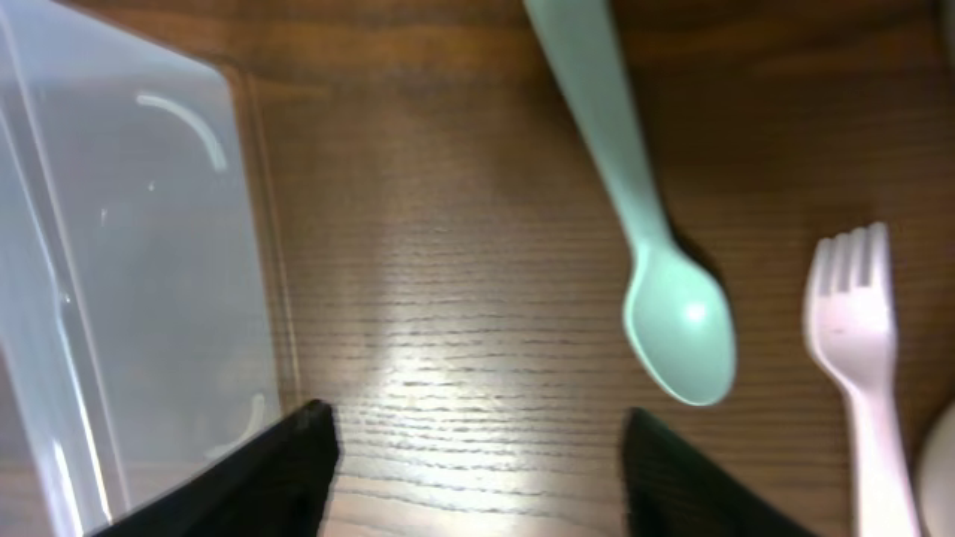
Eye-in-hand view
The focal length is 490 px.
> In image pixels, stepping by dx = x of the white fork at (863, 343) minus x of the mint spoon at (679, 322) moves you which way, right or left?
Right
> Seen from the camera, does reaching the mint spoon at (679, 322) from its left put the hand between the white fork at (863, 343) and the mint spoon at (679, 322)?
No
